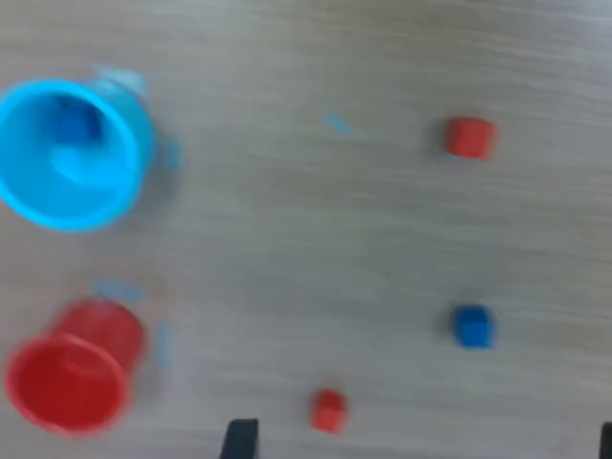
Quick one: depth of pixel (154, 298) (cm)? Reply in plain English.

The distance from the camera to pixel (154, 298) is 49.6 centimetres.

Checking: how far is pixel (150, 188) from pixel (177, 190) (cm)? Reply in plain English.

The straight-line distance between pixel (150, 188) and pixel (177, 190) is 2.1 centimetres.

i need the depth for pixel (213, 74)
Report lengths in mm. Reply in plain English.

In camera coordinates, pixel (213, 74) has a depth of 421 millimetres.

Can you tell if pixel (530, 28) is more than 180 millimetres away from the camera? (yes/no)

yes

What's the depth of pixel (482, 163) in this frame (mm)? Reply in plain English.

The range from the camera to pixel (482, 163) is 446 millimetres.

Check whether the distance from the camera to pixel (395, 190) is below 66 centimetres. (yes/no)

yes

